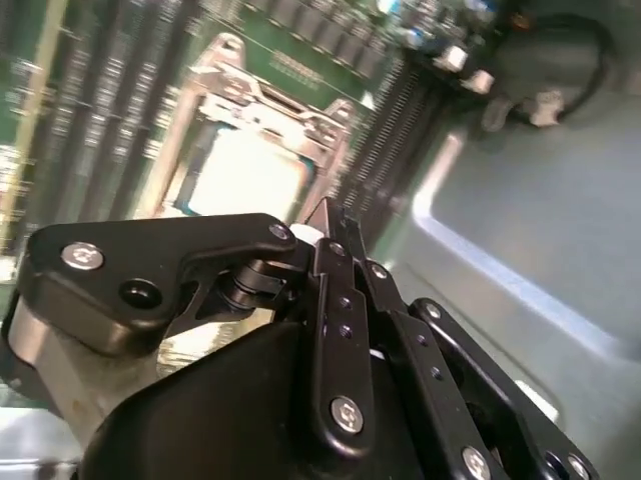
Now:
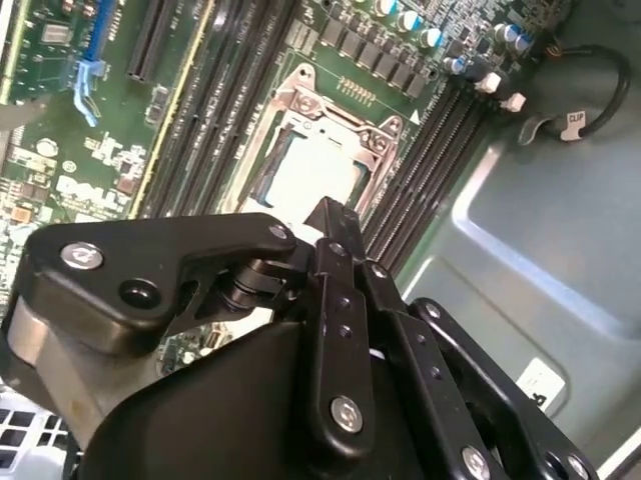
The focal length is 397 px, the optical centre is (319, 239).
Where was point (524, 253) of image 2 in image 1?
[497, 256]
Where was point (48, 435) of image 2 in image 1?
out of view
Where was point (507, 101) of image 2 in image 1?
[470, 80]
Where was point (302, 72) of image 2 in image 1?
[226, 45]
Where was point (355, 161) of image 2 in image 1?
[299, 155]
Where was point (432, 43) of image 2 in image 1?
[384, 10]
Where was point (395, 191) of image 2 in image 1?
[348, 188]
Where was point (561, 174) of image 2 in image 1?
[534, 164]
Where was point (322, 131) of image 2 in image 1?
[256, 120]
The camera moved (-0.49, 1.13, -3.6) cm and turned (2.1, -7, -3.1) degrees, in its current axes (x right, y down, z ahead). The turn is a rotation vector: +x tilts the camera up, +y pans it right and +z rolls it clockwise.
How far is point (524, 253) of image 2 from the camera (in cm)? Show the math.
Match in image 1: (497, 256)
Lens distortion: small
Corrected for the turn = (497, 256) rotated by (-2.1, 7, 3.1) degrees = (558, 284)
Parallax in x = 558 - 524 = 34 px
Pixels from centre = 558 - 319 = 239 px
Depth = (focal length × move right - pixels from centre × move ahead) / parallax = (397 × (-0.49) - 239 × (-3.6)) / 34 = (-194.53 - (-860.4)) / 34 = 665.87 / 34 = 19.6 cm
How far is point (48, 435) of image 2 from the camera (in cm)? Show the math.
Match in image 1: out of view, so can't triangulate
Depth by eye ≈ 23.7 cm
